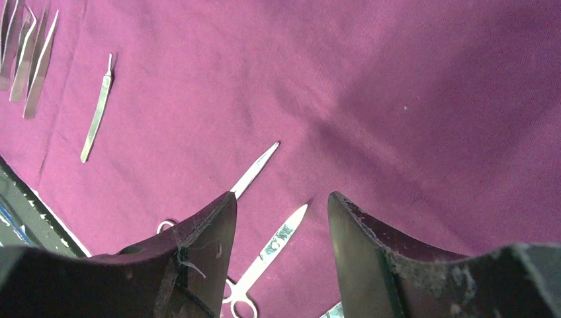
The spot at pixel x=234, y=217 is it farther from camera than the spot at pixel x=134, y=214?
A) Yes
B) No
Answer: B
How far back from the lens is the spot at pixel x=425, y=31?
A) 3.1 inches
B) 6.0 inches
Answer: B
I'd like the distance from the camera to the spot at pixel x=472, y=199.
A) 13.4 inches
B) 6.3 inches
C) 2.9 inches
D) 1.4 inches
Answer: B
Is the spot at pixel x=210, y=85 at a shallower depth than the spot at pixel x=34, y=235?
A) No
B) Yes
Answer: B
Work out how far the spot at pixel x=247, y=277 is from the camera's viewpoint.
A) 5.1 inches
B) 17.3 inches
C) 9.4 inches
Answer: C
